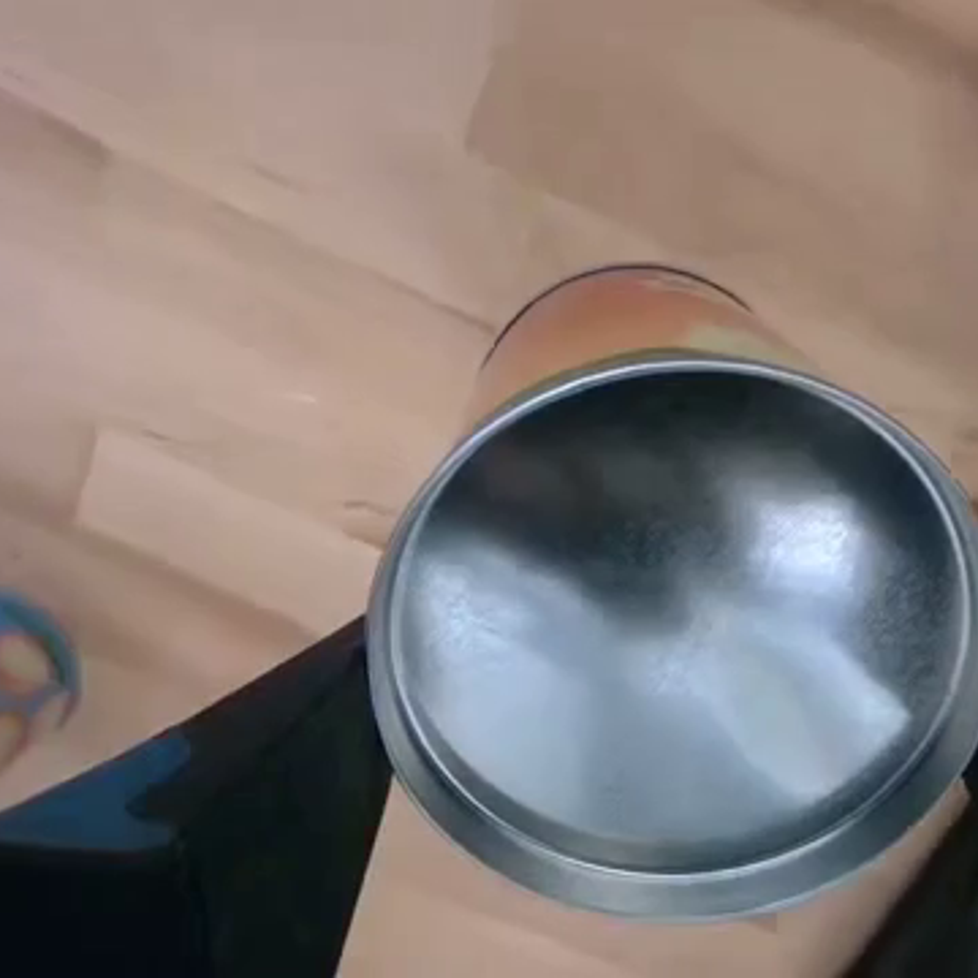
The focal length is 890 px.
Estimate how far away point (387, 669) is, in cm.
9.3
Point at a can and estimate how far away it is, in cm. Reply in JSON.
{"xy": [680, 631], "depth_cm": 9.5}
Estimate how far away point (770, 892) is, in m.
0.097
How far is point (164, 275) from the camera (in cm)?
29.4
